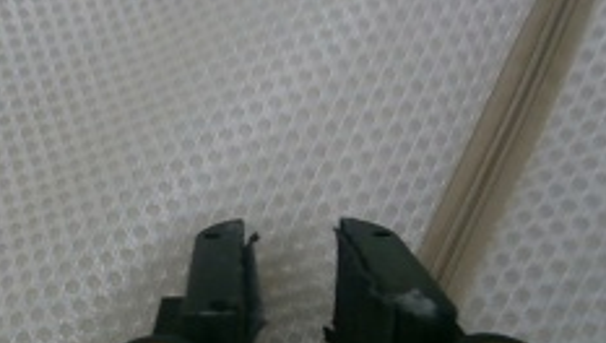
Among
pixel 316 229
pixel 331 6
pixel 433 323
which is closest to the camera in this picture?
pixel 433 323

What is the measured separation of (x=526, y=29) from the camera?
0.152 meters

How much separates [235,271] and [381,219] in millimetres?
62

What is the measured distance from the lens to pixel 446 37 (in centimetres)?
15.2

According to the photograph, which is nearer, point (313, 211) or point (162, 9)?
point (313, 211)

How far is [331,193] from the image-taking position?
0.133 meters

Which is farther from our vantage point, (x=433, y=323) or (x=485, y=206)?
(x=485, y=206)

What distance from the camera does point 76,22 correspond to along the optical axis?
15.2cm

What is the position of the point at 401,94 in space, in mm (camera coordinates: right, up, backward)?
(24, 19, -147)

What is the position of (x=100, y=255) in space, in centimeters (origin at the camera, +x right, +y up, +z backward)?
(-4.5, -1.9, -12.1)

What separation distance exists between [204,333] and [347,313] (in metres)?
0.026

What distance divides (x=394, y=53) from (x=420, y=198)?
0.038m

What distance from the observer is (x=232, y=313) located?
71 mm

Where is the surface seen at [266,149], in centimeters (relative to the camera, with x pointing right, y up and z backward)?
(-0.9, 0.5, -13.9)

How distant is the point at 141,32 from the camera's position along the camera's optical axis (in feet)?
0.506

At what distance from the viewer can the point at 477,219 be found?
140mm

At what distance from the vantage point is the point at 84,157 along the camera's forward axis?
5.54 inches

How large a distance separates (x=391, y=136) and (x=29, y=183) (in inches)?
3.61

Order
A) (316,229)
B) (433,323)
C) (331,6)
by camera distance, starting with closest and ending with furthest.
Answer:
(433,323) < (316,229) < (331,6)

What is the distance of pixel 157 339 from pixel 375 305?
1.15 inches

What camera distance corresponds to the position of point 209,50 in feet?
0.495

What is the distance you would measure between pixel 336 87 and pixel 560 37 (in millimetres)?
56
